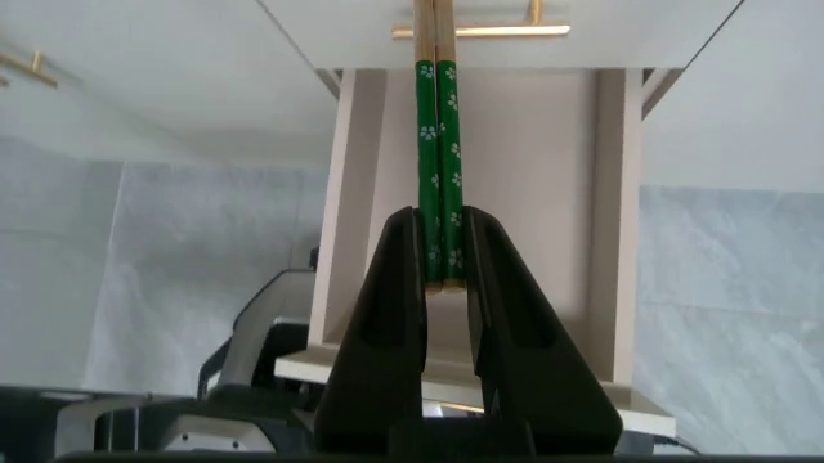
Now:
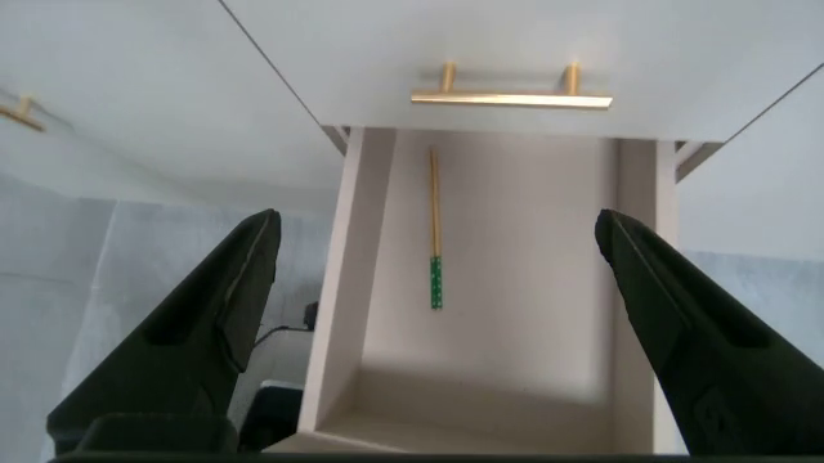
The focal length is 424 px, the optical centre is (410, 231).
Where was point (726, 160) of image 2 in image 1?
[692, 87]
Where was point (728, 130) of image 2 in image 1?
[685, 54]
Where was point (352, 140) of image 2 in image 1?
[344, 85]
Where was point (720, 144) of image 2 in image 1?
[680, 71]
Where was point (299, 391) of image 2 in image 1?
[308, 327]
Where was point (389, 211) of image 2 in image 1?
[383, 153]
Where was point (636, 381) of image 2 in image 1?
[606, 292]
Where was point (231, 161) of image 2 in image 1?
[232, 110]
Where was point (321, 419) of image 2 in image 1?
[327, 333]
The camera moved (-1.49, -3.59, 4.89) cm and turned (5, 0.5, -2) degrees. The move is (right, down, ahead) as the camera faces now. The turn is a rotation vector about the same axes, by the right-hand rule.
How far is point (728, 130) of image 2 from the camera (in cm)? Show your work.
Match in image 1: (685, 54)
Lens distortion: small
Corrected for the turn = (685, 54) rotated by (-5, -0.5, 2) degrees = (677, 106)
Disparity in x = 677 − 728 = -51 px
Pixels from centre = 677 − 410 = 267 px
Depth = (focal length × move right − pixels from centre × move ahead) / disparity = (424 × (-1.49) − 267 × 4.89) / (-51) = (-631.76 − 1305.63) / (-51) = -1937.39 / (-51) = 38.0 cm
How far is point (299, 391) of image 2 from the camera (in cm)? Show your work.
Match in image 1: (308, 327)
Lens distortion: small
Corrected for the turn = (308, 327) rotated by (-5, -0.5, 2) degrees = (298, 363)
Disparity in y = 363 − 391 = -28 px
Pixels from centre = 363 − 231 = 132 px
Depth = (focal length × move down − pixels from centre × move ahead) / disparity = (424 × (-3.59) − 132 × 4.89) / (-28) = (-1522.16 − 645.48) / (-28) = -2167.64 / (-28) = 77.4 cm
